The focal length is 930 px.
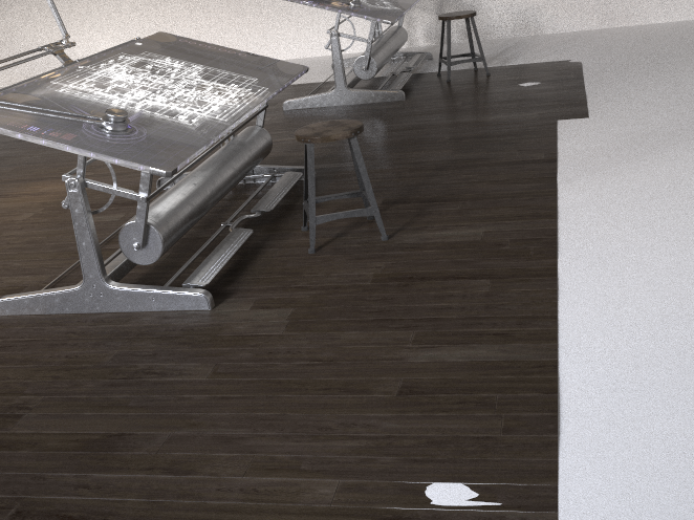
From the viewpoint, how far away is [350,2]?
693 cm

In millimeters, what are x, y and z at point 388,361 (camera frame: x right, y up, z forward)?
(138, -335, 3137)

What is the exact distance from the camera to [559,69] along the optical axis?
7376mm

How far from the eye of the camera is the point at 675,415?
8.62 feet

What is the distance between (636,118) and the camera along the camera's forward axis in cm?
565

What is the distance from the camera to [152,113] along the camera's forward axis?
393 cm

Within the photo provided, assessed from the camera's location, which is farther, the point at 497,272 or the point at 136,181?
the point at 136,181

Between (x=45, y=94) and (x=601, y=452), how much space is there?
105 inches

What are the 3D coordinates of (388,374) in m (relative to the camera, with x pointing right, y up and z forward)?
(0.13, -0.37, 3.05)

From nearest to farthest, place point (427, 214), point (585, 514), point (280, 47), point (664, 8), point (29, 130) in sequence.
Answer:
point (585, 514) < point (29, 130) < point (427, 214) < point (664, 8) < point (280, 47)

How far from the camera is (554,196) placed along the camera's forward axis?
4485 millimetres

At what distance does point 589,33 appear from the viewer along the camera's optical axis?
8.89 m

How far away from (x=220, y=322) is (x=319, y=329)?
42 centimetres

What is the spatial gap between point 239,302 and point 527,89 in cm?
382

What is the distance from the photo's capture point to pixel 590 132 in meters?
5.49

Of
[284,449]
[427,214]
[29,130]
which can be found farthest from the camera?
[427,214]

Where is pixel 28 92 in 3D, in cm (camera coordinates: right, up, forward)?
(-135, 71, 387)

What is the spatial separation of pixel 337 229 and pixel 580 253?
1.20 m

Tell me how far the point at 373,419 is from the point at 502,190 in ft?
7.10

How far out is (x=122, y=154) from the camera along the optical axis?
3432mm

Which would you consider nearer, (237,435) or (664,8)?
(237,435)

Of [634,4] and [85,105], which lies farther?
[634,4]

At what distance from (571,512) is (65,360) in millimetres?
1979
